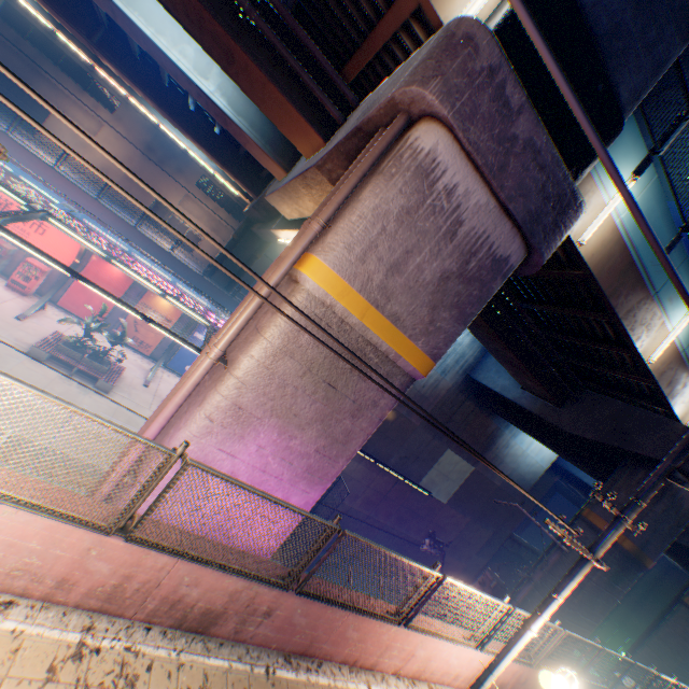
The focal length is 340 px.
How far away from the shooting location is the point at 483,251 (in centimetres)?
623

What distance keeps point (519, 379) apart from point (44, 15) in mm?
35112

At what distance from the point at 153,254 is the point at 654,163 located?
31.7 metres

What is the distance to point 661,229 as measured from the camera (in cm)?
861

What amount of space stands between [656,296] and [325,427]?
9742mm

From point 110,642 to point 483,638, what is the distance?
22.7 feet

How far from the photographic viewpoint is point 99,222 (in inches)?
722

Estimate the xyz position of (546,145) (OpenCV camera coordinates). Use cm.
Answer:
(347, -341, 591)

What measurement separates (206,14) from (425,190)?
6465mm

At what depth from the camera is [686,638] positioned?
1795 centimetres

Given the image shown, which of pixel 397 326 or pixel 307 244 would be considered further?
pixel 397 326

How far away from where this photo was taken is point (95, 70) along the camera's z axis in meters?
34.7

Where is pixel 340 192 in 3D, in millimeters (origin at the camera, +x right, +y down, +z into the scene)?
(-61, -2461, 5566)

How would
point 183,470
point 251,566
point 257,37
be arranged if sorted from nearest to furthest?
point 183,470 → point 251,566 → point 257,37

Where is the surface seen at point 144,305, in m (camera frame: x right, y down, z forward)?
(-13.79, -2.71, 23.80)

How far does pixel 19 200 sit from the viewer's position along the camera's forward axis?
12.1 m

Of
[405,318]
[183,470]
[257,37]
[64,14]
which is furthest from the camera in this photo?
[64,14]

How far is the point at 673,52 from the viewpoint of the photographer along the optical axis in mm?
6383

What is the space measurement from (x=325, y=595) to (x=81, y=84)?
1992 inches

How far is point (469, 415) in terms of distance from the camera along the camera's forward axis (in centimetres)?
2072

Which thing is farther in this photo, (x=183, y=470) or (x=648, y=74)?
(x=648, y=74)

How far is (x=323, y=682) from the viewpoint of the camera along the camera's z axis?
17.7 ft

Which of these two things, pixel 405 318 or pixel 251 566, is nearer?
pixel 251 566
